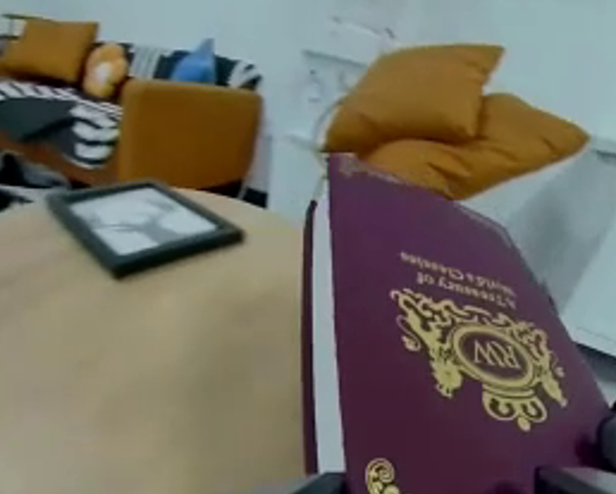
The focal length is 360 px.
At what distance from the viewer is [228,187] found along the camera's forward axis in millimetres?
1646

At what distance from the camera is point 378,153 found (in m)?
0.80

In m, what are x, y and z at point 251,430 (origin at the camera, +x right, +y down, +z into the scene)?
(-0.038, 0.107, 0.206)

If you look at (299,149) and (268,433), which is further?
(299,149)

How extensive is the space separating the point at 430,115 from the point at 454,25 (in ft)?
2.46

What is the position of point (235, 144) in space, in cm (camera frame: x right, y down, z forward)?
(-30.8, -42.1, 157.1)

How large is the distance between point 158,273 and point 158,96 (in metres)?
1.00

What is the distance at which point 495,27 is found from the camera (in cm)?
112.0

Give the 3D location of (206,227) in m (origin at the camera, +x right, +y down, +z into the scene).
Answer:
(-0.110, -0.021, 0.416)

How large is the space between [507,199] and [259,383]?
1.32m

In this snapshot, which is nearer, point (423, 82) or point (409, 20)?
point (423, 82)

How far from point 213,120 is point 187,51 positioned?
616 millimetres

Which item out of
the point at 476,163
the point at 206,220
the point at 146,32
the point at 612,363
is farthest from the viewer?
the point at 146,32

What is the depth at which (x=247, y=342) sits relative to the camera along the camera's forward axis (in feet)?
0.91

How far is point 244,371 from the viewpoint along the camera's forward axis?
0.827ft

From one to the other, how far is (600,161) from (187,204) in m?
1.21

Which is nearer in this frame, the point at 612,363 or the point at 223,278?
the point at 223,278

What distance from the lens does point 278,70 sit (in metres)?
1.56

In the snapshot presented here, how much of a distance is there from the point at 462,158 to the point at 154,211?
55.8cm

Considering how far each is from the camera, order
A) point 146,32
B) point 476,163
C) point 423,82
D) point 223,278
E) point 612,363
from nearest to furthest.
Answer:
point 223,278 < point 476,163 < point 423,82 < point 612,363 < point 146,32

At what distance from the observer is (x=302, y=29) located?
4.814 feet

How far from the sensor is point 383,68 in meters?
0.95

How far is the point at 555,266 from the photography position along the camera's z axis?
107.5 cm
